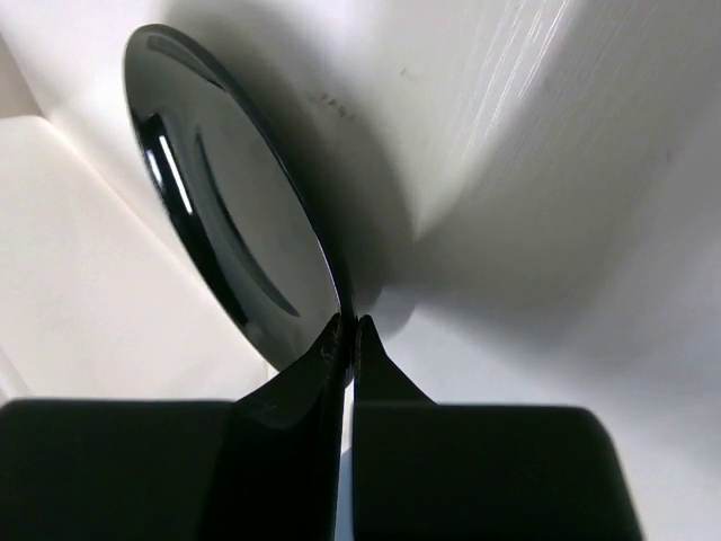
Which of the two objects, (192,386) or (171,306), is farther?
(171,306)

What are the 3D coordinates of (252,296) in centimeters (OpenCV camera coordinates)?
(-5.8, 1.5, 21.9)

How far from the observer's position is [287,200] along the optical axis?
0.509ft

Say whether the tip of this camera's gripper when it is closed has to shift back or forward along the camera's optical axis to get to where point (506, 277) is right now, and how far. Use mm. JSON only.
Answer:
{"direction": "back", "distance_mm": 38}

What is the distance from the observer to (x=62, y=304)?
0.920ft

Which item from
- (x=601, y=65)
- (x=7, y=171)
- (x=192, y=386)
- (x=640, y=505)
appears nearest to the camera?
(x=601, y=65)

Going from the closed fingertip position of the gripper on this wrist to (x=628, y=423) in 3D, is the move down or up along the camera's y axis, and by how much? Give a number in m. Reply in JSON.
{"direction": "down", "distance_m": 0.020}

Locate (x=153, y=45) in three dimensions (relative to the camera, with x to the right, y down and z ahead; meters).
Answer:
(-0.074, -0.075, 0.149)

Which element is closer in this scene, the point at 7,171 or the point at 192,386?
the point at 192,386

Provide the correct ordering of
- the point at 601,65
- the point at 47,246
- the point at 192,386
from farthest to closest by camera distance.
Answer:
the point at 47,246
the point at 192,386
the point at 601,65

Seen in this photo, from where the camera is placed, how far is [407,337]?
0.531 ft

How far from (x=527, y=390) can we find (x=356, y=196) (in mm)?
77

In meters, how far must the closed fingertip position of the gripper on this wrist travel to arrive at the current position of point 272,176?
0.059

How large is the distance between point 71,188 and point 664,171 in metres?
0.402

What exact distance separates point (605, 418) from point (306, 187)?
0.114 metres

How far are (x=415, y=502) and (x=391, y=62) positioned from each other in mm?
93

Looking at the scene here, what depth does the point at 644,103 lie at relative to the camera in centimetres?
6.9

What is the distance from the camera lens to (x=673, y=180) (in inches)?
2.85

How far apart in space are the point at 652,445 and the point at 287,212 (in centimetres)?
12.9

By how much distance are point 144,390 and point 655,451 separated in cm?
25.9

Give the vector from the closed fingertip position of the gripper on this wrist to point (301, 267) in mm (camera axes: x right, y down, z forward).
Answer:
(-21, -19, 25)

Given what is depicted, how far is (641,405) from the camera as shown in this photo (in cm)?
10.3

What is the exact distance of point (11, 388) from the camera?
235 mm

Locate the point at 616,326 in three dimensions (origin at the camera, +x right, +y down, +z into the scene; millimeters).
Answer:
(54, 13, 96)

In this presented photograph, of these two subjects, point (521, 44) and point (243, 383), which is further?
point (243, 383)

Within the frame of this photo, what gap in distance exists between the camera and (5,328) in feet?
0.843

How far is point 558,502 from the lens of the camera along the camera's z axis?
2.9 centimetres
